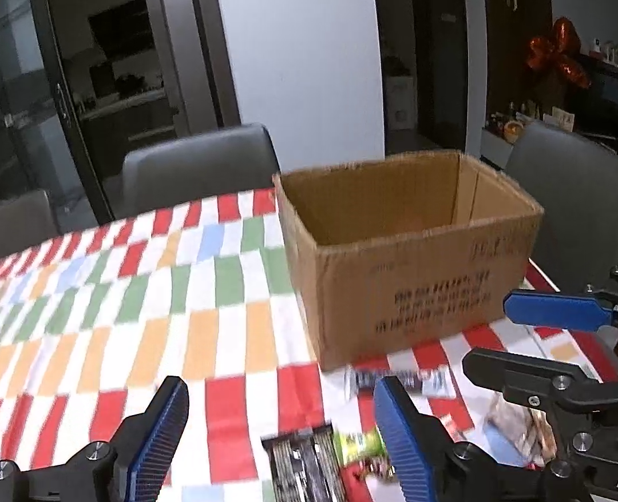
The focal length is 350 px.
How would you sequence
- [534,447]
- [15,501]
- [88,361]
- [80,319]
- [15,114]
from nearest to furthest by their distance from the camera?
[15,501] < [534,447] < [88,361] < [80,319] < [15,114]

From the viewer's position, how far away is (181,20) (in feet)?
3.860

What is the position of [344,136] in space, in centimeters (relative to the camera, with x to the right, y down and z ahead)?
(15.3, -48.9, 143.9)

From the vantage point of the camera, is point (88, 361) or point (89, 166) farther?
point (89, 166)

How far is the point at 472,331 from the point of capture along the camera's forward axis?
1.167 feet

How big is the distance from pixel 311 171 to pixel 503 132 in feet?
7.378

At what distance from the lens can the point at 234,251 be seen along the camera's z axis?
52.5 cm

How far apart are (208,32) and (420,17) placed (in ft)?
8.494

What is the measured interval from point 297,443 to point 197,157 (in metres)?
0.680

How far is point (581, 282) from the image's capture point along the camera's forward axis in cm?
61.9

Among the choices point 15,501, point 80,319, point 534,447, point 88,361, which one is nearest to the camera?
point 15,501

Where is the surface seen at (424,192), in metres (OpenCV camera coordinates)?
(0.141, -0.073, 0.409)

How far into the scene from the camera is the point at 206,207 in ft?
2.177

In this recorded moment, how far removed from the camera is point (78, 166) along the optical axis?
1.344 m

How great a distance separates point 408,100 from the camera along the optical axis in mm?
3279

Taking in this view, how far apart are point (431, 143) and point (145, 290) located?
3.214 metres

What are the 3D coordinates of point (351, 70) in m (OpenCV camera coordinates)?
(0.181, -0.731, 1.284)

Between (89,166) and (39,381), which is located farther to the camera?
(89,166)

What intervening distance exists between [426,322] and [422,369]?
4.8cm

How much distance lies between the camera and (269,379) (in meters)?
0.330

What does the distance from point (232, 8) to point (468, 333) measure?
130.7 cm

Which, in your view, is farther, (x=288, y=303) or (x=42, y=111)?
(x=42, y=111)

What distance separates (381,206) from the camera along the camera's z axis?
1.332 feet
